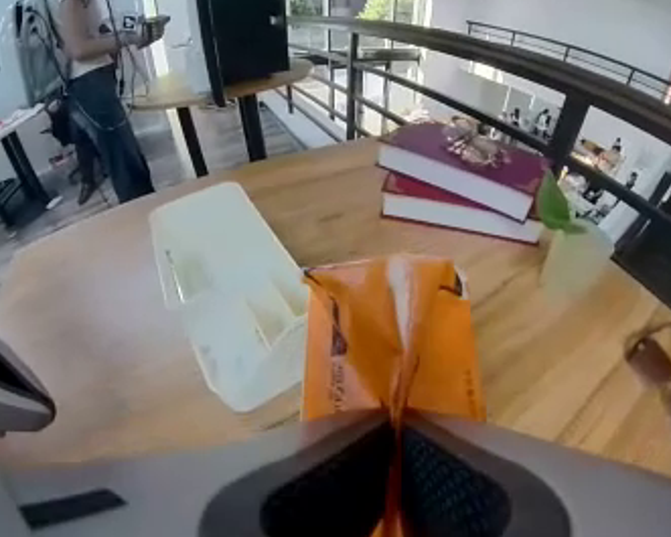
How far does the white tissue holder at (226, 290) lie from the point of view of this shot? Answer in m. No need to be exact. I'd say 0.27 meters.
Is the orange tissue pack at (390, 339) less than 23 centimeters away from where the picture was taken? Yes
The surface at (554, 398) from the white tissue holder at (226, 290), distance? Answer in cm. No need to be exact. approx 35 centimeters
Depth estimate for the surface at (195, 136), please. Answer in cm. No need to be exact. Approximately 164 centimeters.
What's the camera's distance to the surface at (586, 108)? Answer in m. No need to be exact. It's about 0.53 meters away.
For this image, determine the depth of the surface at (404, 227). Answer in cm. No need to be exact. About 47 centimeters from the camera.
